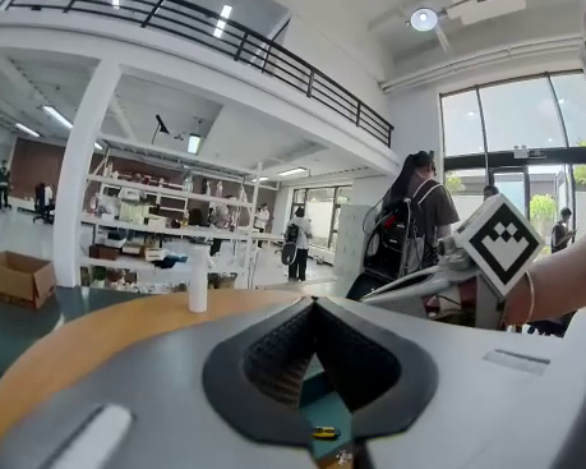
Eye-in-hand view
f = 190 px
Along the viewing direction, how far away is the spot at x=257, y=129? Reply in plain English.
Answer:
Its depth is about 3.25 metres.
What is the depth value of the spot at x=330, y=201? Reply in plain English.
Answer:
Depth: 6.24 metres.
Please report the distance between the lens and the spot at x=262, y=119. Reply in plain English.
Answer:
The spot at x=262, y=119 sits about 2.48 metres away.
